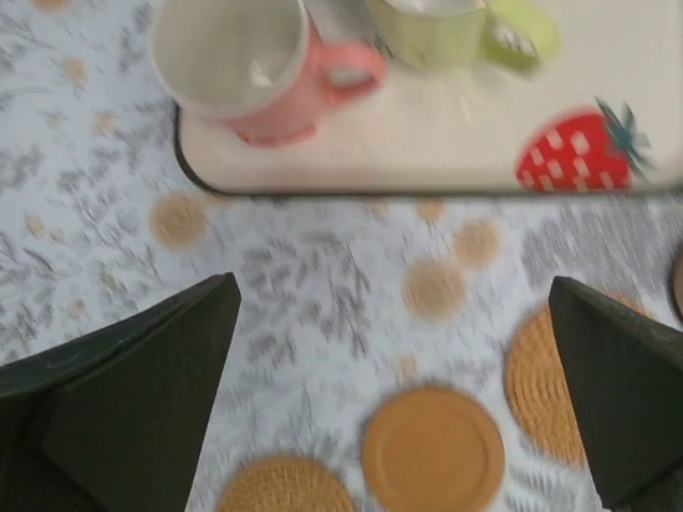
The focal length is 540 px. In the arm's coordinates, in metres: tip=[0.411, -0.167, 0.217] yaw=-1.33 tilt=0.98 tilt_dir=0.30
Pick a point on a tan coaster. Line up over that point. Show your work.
Tan coaster: at (285, 484)
Spot straight below the gripper: (422, 280)
Offset right in the image: about -0.089 m
Offset up in the image: about -0.133 m
Image right, in the arm's axes = (cos(yaw), sin(yaw)) = (cos(-1.33), sin(-1.33)) = (0.238, -0.971)
Image up, in the arm's axes = (-sin(yaw), cos(yaw)) = (0.971, 0.238)
Move = offset right * image right + offset up * image up = -0.089 * (0.238, -0.971) + (-0.133) * (0.971, 0.238) = (-0.150, 0.055) m
Goal = tip + move = (0.411, -0.167) + (-0.150, 0.055) = (0.261, -0.112) m
Length of the move = sqrt((-0.150)^2 + 0.055^2) = 0.160 m
Lined up to begin with (within 0.02 m)? 0.160 >= 0.02, so no
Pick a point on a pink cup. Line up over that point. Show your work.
Pink cup: at (244, 61)
Spot straight below the gripper: (422, 280)
Offset right in the image: about -0.093 m
Offset up in the image: about 0.120 m
Image right, in the arm's axes = (cos(yaw), sin(yaw)) = (cos(-1.33), sin(-1.33)) = (0.238, -0.971)
Image up, in the arm's axes = (-sin(yaw), cos(yaw)) = (0.971, 0.238)
Move = offset right * image right + offset up * image up = -0.093 * (0.238, -0.971) + 0.120 * (0.971, 0.238) = (0.094, 0.119) m
Goal = tip + move = (0.411, -0.167) + (0.094, 0.119) = (0.505, -0.048) m
Length of the move = sqrt(0.094^2 + 0.119^2) = 0.152 m
Lined up to begin with (within 0.02 m)? 0.152 >= 0.02, so no
